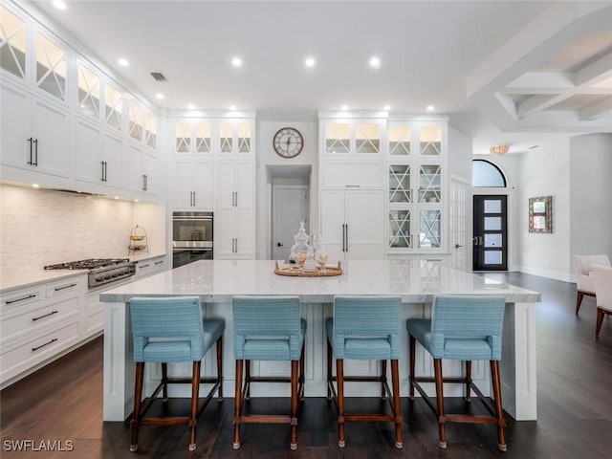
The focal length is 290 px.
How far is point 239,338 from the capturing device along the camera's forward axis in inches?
67.2

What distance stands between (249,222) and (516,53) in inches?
157

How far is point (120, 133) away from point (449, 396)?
460 centimetres

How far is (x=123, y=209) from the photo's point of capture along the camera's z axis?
454cm

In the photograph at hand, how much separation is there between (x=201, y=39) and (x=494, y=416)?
4.07 metres

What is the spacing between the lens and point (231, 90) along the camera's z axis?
416 centimetres

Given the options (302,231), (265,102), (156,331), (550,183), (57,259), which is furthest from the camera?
(550,183)

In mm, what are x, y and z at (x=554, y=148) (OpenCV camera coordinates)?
(6007, -1956, 7109)

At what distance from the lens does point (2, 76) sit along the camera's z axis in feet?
7.39

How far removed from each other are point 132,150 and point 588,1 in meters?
4.95

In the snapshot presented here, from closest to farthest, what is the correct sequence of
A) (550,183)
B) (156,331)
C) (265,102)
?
(156,331)
(265,102)
(550,183)

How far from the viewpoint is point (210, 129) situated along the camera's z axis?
492 centimetres

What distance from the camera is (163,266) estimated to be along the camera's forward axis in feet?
15.7

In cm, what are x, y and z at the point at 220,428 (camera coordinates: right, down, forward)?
(-55, 128, 189)

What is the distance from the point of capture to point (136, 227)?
15.8ft

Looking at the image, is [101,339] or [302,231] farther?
[101,339]

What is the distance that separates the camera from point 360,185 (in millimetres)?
4910

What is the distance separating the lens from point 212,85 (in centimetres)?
402

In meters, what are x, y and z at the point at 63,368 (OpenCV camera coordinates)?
(-2.20, 1.26, 2.66)

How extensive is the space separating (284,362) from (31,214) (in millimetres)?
2970

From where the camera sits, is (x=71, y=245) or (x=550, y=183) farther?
(x=550, y=183)

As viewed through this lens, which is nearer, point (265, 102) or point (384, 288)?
point (384, 288)

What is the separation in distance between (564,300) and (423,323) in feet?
15.5
